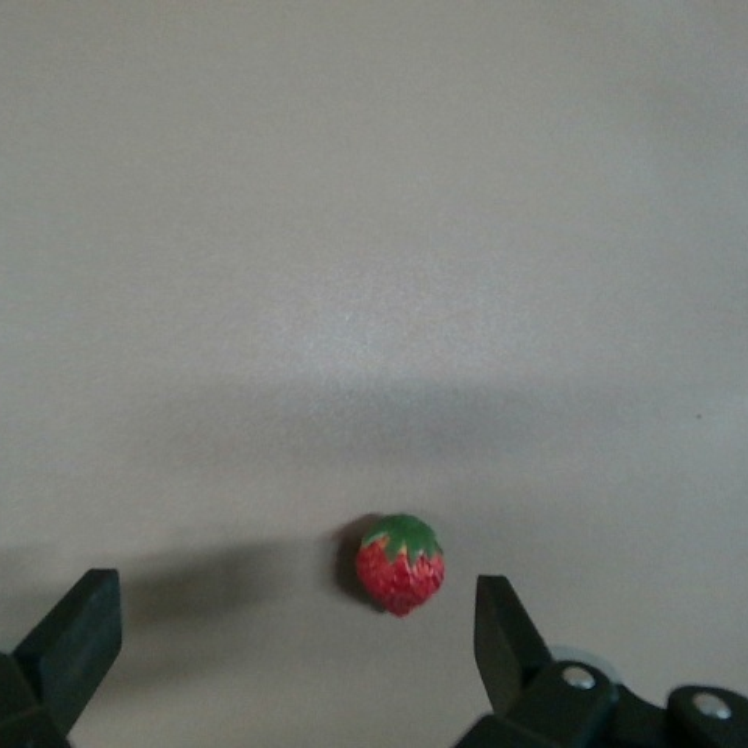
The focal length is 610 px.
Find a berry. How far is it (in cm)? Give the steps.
Position in the image: (402, 564)
Edges: (375, 525), (426, 602)
Size in the image = √((426 − 375)² + (602 − 525)²) = 92 px
Physical size ≈ 3.2 cm
Distance from the camera = focal length × physical size ÷ size in the image = 610 × 3.2 ÷ 92 = 21.2 cm
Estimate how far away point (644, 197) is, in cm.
28.5
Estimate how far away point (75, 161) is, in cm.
19.6
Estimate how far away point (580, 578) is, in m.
0.266
